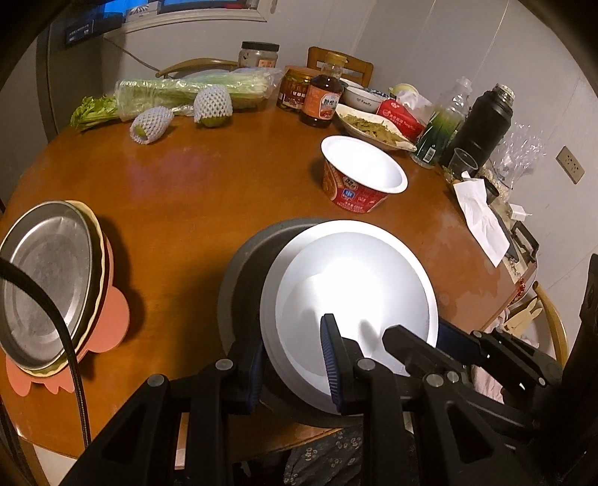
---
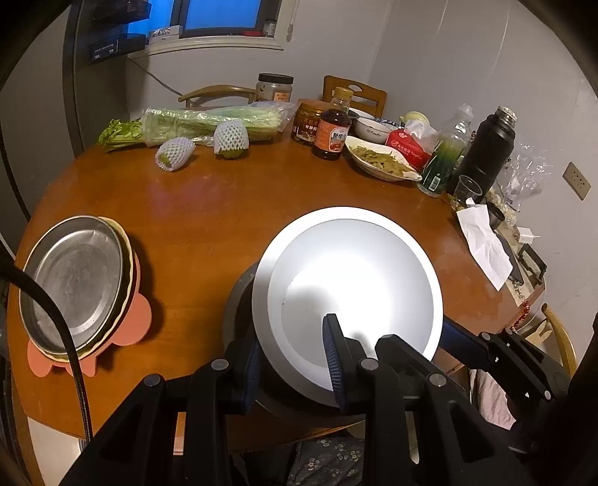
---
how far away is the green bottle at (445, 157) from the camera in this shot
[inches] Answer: 14
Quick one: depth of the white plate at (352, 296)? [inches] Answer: 6
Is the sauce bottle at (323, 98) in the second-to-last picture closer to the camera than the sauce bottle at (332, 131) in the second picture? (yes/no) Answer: Yes
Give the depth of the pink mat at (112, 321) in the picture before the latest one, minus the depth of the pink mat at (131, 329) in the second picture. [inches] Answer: -1
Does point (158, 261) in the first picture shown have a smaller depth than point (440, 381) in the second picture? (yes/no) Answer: No
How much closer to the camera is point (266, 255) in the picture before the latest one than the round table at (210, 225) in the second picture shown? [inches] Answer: 4
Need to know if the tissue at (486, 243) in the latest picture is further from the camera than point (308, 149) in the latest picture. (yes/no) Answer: No
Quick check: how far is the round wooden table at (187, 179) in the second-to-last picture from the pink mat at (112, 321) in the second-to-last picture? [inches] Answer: 7
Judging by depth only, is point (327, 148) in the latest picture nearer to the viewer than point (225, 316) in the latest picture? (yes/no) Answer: No
